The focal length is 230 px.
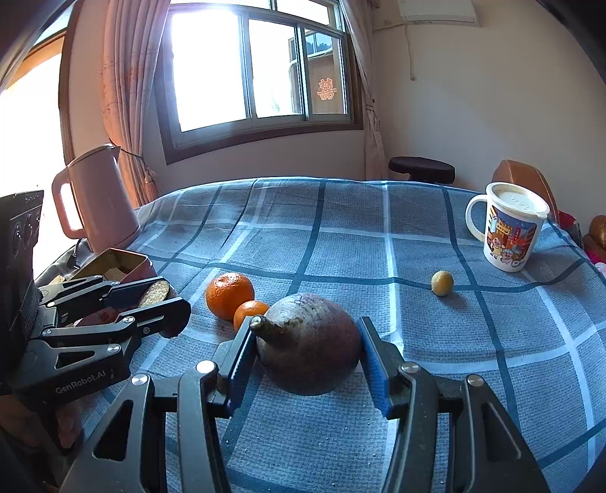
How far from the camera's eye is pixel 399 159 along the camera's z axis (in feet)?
5.978

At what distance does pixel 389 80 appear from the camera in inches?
68.83

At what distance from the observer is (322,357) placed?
0.088m

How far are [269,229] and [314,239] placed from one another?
0.074 metres

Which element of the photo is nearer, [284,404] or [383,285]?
[284,404]

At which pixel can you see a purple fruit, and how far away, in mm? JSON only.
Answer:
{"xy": [309, 343], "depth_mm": 89}

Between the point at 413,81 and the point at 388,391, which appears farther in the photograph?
the point at 413,81

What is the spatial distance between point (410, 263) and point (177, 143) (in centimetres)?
127.5

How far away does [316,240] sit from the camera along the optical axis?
322 mm

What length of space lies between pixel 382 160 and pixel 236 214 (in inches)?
85.43

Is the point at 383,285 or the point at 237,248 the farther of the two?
the point at 237,248

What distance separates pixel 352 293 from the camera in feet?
0.755

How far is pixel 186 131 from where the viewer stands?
101.1cm

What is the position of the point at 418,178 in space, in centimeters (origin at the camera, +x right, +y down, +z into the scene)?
(93.8, -69.0, 168.2)

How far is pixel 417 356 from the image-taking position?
0.512 ft

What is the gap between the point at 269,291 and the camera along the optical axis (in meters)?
0.244

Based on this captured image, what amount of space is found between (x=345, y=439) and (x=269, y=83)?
183.6cm

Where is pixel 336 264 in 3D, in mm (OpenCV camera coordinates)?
(36, 4, 272)
